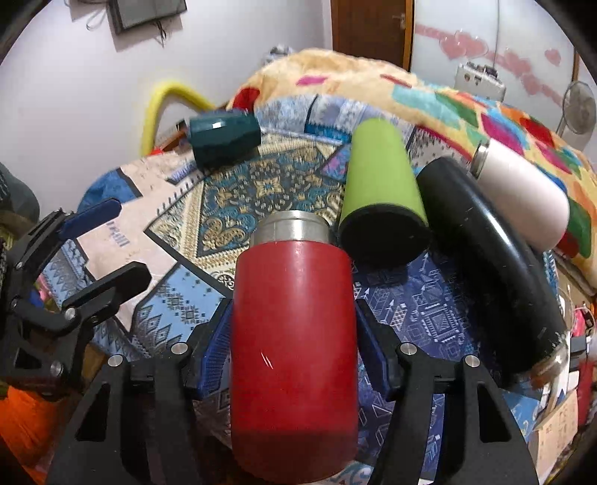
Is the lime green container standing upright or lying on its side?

The lime green container is lying on its side on the patterned fabric.

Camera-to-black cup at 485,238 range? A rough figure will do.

Around 0.12 m

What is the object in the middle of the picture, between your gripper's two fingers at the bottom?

It is a red cylindrical container, like a flask or tumbler, with a silver metal rim.

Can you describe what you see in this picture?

A gripper is around a red cylindrical container above a patterned blue fabric, with green, black, white and dark teal containers lying nearby, a colorful cloth behind them and a white wall and brown door in the background.

